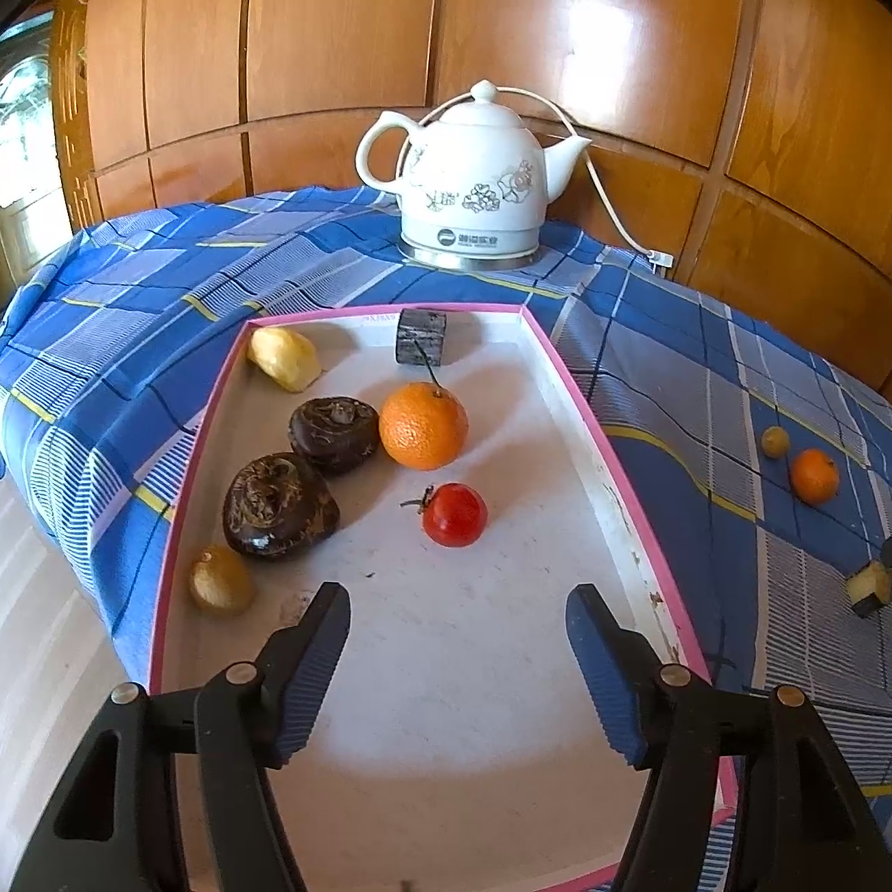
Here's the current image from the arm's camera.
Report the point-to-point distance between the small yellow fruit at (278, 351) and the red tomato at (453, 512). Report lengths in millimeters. 145
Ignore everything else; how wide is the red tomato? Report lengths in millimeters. 26
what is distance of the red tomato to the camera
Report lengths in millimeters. 165
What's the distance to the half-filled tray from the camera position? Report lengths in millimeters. 124
